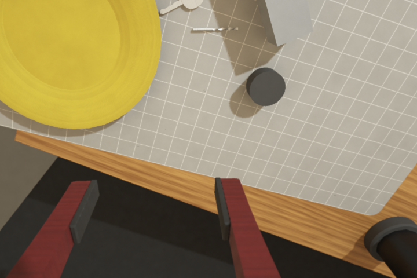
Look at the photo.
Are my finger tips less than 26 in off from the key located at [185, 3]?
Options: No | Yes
Yes
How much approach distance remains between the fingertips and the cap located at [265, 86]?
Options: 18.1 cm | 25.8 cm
25.8 cm
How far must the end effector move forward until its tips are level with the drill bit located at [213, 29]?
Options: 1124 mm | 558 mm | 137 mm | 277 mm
277 mm
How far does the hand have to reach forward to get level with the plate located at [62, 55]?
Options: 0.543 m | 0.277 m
0.277 m
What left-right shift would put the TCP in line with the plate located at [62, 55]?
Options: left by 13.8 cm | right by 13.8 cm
left by 13.8 cm
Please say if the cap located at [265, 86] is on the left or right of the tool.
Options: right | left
right
